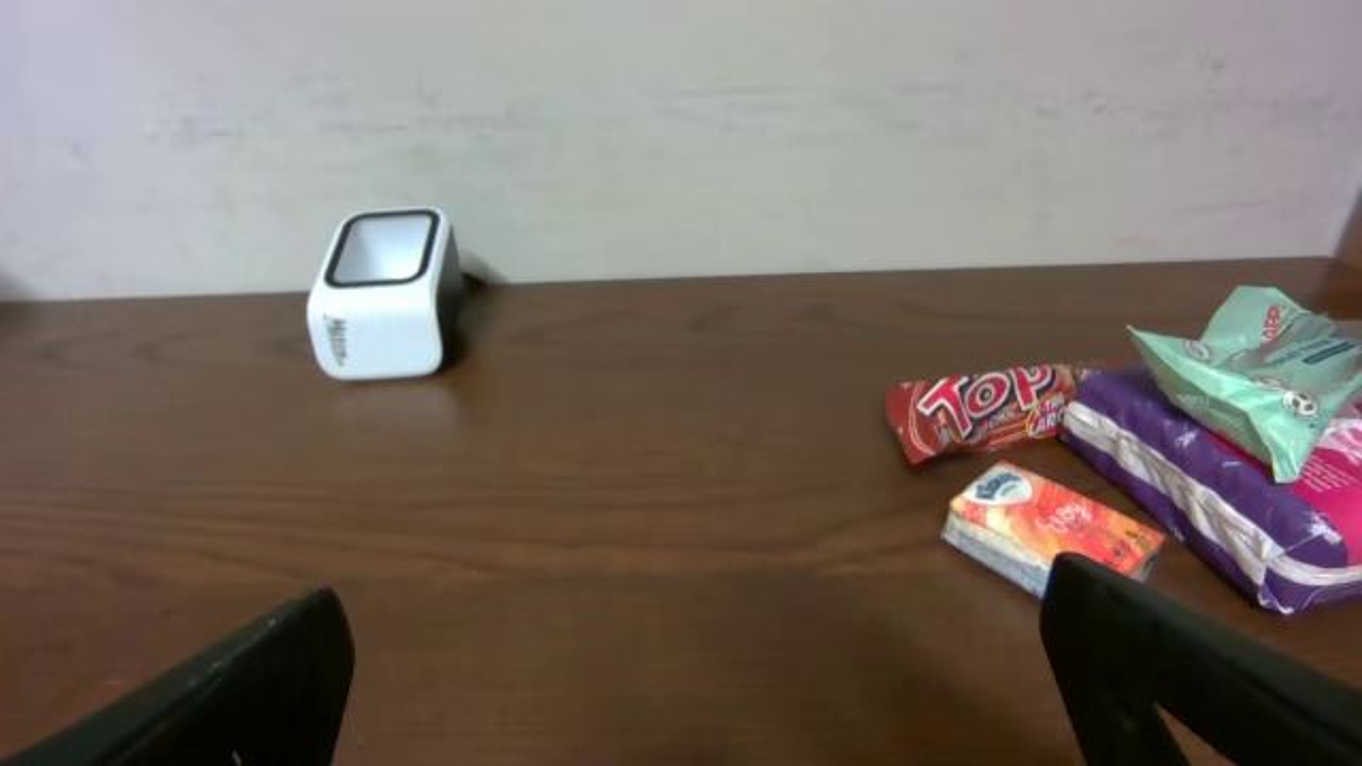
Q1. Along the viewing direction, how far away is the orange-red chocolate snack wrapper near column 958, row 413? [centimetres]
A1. It's 36.1 centimetres away.

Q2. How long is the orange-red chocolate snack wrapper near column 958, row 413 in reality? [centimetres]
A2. close to 10.1 centimetres

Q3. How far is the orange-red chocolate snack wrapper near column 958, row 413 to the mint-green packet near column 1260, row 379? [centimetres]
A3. About 12.4 centimetres apart.

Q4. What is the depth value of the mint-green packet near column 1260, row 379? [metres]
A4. Maybe 0.291 metres.

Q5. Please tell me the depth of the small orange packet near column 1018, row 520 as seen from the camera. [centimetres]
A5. Close to 29.8 centimetres.

